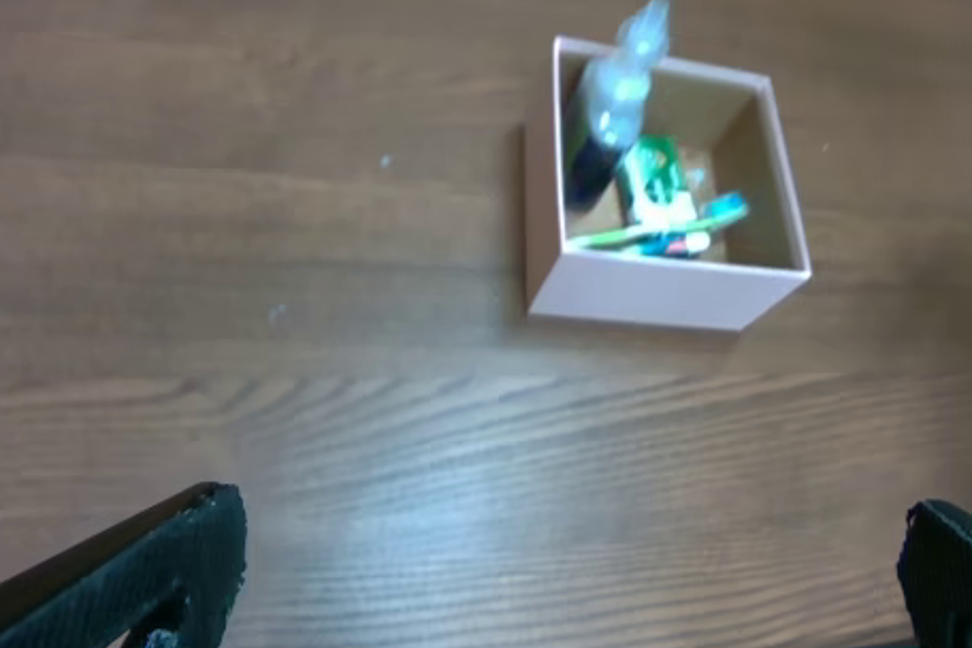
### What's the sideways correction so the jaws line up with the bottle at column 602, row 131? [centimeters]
2.3 centimeters to the right

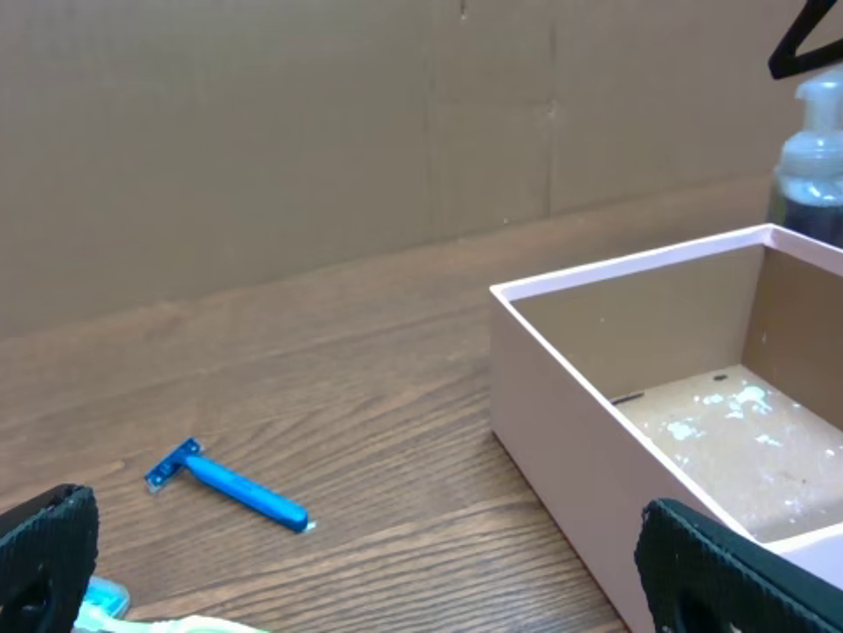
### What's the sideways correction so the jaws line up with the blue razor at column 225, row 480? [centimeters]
8.2 centimeters to the left

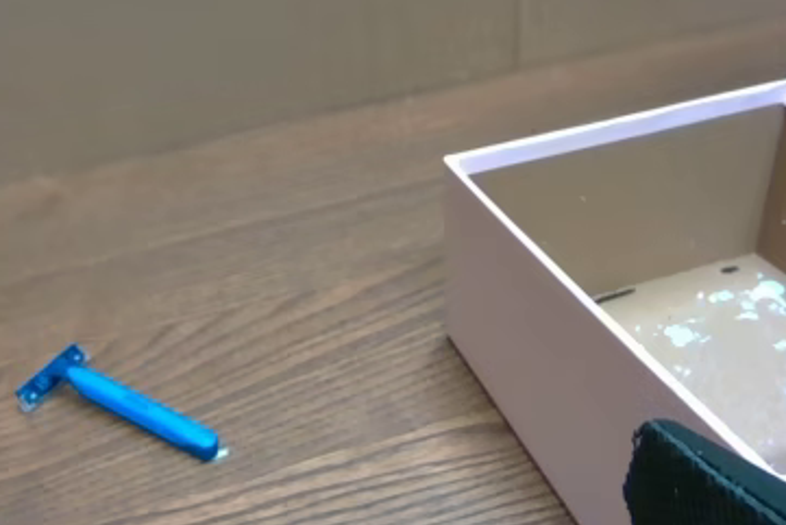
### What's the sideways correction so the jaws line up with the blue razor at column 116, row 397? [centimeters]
8.2 centimeters to the left

